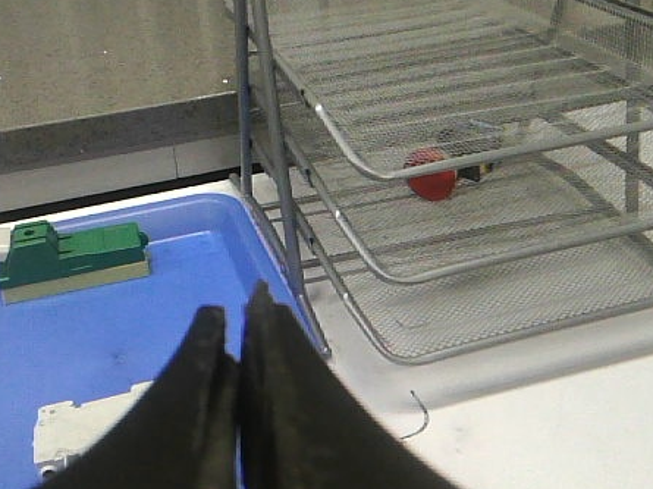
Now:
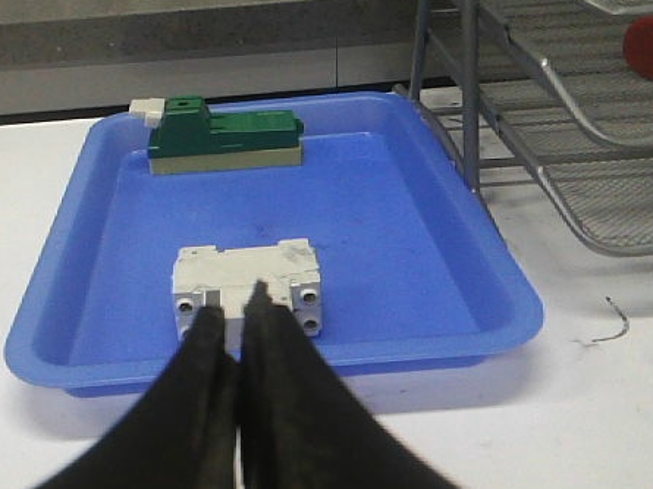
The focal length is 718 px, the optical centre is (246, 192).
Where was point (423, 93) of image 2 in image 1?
[255, 180]
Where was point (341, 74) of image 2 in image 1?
[181, 167]
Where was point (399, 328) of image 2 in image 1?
hidden
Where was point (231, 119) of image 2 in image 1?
[78, 240]
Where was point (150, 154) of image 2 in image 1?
[1, 285]
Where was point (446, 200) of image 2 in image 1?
hidden
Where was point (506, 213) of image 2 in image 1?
[330, 310]
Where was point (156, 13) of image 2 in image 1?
out of view
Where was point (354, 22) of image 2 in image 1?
[187, 123]
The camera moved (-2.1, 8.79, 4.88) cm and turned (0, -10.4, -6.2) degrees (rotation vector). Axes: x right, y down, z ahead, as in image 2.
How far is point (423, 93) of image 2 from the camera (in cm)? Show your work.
In image 1: (255, 180)
Lens distortion: small
Corrected for the turn = (255, 180) rotated by (0, 10.4, 6.2) degrees = (388, 188)
Parallax in y = 188 - 93 = 95 px
Pixels from centre = 188 - 192 = -4 px
Depth = (focal length · move down - pixels from centre · move ahead) / parallax = (718 · 8.79 - (-4) · 4.88) / 95 = (6311.22 - (-19.52)) / 95 = 6330.74 / 95 = 66.6 cm
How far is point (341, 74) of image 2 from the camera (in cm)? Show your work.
In image 1: (181, 167)
Lens distortion: small
Corrected for the turn = (181, 167) rotated by (0, 10.4, 6.2) degrees = (315, 167)
Parallax in y = 167 - 74 = 93 px
Pixels from centre = 167 - 192 = -25 px
Depth = (focal length · move down - pixels from centre · move ahead) / parallax = (718 · 8.79 - (-25) · 4.88) / 93 = (6311.22 - (-122)) / 93 = 6433.22 / 93 = 69.2 cm
